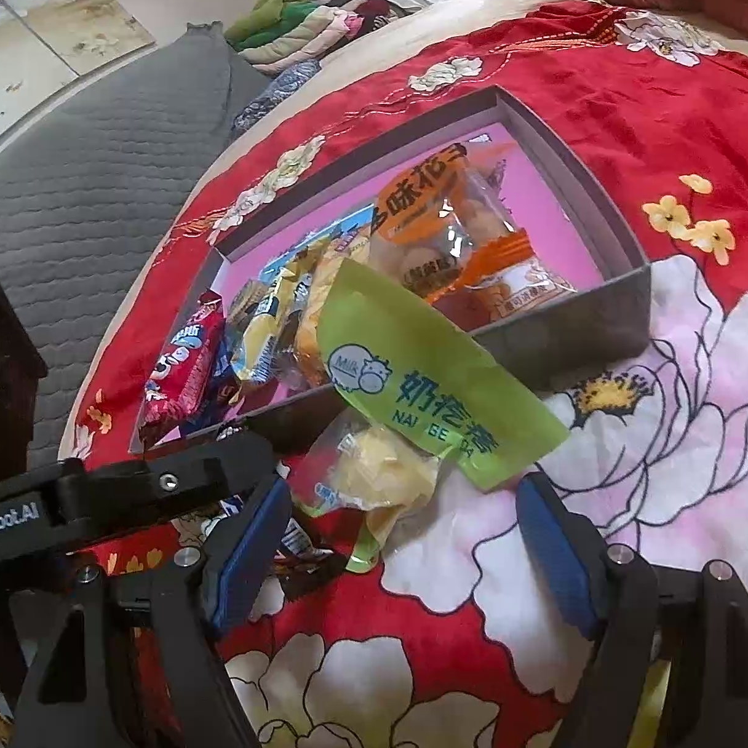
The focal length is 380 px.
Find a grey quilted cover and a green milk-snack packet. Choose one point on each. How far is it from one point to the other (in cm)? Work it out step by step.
Grey quilted cover: at (104, 202), depth ≈ 60.2 cm
Green milk-snack packet: at (398, 360), depth ≈ 11.2 cm
Offset across the image ≈ 81.8 cm
Depth offset = 60.2 − 11.2 = 49.0 cm
Distance = √(offset across the image² + depth offset²) = √(81.8² + 49.0²) = 95.4 cm
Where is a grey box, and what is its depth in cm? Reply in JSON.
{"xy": [600, 324], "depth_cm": 10.5}
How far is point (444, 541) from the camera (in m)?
0.115
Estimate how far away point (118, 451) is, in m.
0.285
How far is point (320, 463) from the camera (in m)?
0.124
